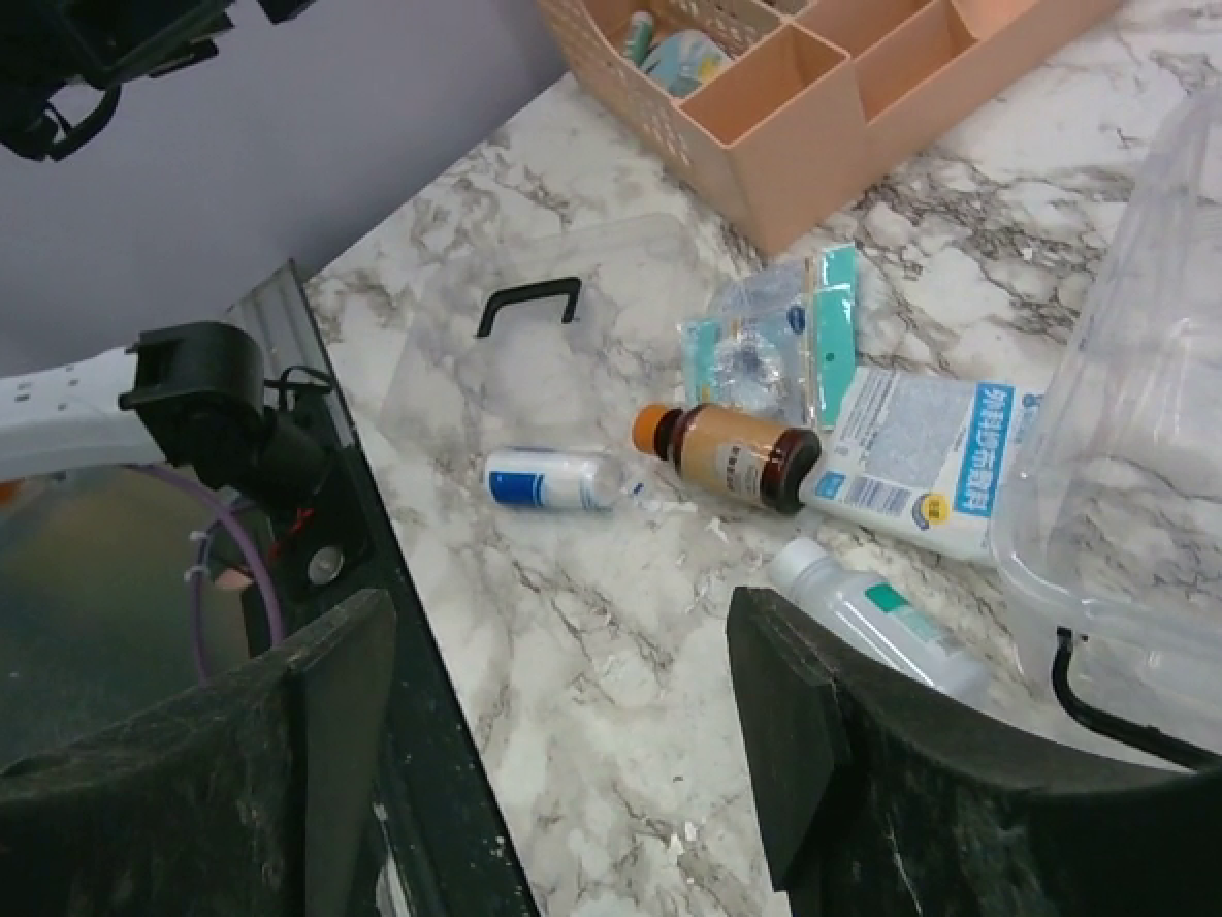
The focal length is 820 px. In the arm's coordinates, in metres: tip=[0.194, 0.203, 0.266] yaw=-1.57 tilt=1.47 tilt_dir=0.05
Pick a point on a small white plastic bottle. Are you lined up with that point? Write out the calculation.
Small white plastic bottle: pixel (853, 604)
Going straight down, the gripper lands at: (833, 834)
Error right in the picture ≈ 0.031 m
Error up in the picture ≈ 0.082 m
Picture right, in the arm's axes = (cos(yaw), sin(yaw)) = (cos(-1.57), sin(-1.57)) = (0.001, -1.000)
Picture up, in the arm's axes = (-sin(yaw), cos(yaw)) = (1.000, 0.001)
Move = error right × picture right + error up × picture up = 0.031 × (0.001, -1.000) + 0.082 × (1.000, 0.001) = (0.082, -0.031) m
New position = tip + move = (0.194, 0.203) + (0.082, -0.031) = (0.276, 0.172) m
Length of the move = √(0.082² + (-0.031)²) = 0.088 m
Lined up (within 0.02 m)? 0.088 ≥ 0.02, so no
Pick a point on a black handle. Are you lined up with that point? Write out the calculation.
Black handle: pixel (556, 288)
Going straight down, the gripper lands at: (833, 834)
Error right in the picture ≈ -0.121 m
Error up in the picture ≈ 0.357 m
Picture right, in the arm's axes = (cos(yaw), sin(yaw)) = (cos(-1.57), sin(-1.57)) = (0.001, -1.000)
Picture up, in the arm's axes = (-sin(yaw), cos(yaw)) = (1.000, 0.001)
Move = error right × picture right + error up × picture up = -0.121 × (0.001, -1.000) + 0.357 × (1.000, 0.001) = (0.357, 0.121) m
New position = tip + move = (0.194, 0.203) + (0.357, 0.121) = (0.551, 0.324) m
Length of the move = √(0.357² + 0.121²) = 0.377 m
Lined up (within 0.02 m)? 0.377 ≥ 0.02, so no
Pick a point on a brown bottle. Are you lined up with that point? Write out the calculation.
Brown bottle: pixel (721, 449)
Going straight down, the gripper lands at: (833, 834)
Error right in the picture ≈ -0.017 m
Error up in the picture ≈ 0.176 m
Picture right, in the arm's axes = (cos(yaw), sin(yaw)) = (cos(-1.57), sin(-1.57)) = (0.001, -1.000)
Picture up, in the arm's axes = (-sin(yaw), cos(yaw)) = (1.000, 0.001)
Move = error right × picture right + error up × picture up = -0.017 × (0.001, -1.000) + 0.176 × (1.000, 0.001) = (0.176, 0.017) m
New position = tip + move = (0.194, 0.203) + (0.176, 0.017) = (0.370, 0.220) m
Length of the move = √(0.176² + 0.017²) = 0.177 m
Lined up (within 0.02 m)? 0.177 ≥ 0.02, so no
